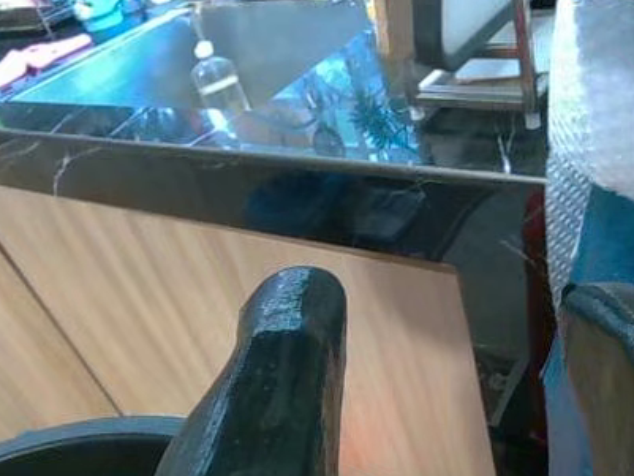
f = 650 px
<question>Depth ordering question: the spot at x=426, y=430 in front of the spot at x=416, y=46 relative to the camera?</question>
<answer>No</answer>
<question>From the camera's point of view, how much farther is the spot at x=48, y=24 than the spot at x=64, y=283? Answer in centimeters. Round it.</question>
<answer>Close to 31 centimeters.</answer>
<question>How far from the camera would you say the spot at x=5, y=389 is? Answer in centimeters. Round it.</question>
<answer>Close to 119 centimeters.</answer>
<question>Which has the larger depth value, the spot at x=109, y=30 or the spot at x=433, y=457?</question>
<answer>I think the spot at x=109, y=30.</answer>
